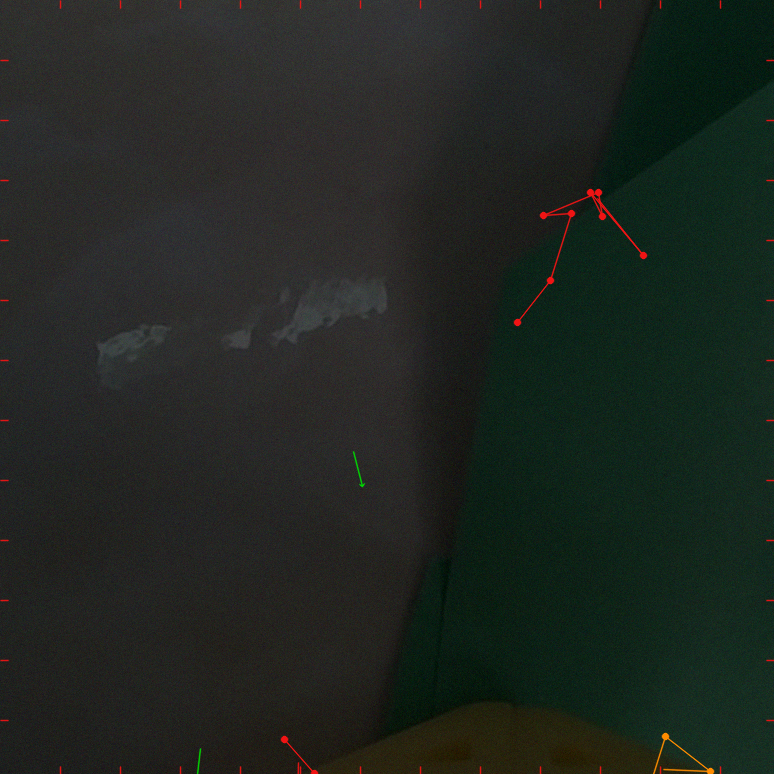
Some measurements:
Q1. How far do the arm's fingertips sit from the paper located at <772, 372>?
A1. My estimate: 0.048 metres.

